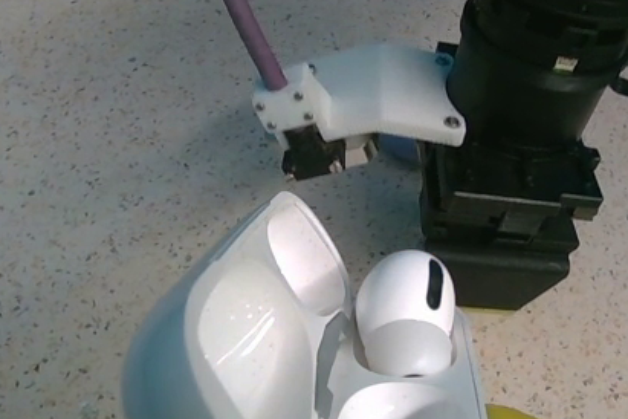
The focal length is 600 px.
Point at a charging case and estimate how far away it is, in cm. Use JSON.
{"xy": [255, 399], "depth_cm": 5.9}
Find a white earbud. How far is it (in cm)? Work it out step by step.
Location: (405, 300)
Edge pixels: (356, 313), (454, 313)
Span in the image = 454 - 356 = 98 px
Physical span: about 1.4 cm
Distance from the camera = focal length * physical span / span in the image = 600 * 1.4 / 98 = 8.6 cm
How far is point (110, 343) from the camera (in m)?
0.27
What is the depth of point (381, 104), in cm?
21.9
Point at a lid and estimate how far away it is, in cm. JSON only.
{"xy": [219, 384], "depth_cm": 5.4}
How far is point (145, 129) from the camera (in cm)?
33.7
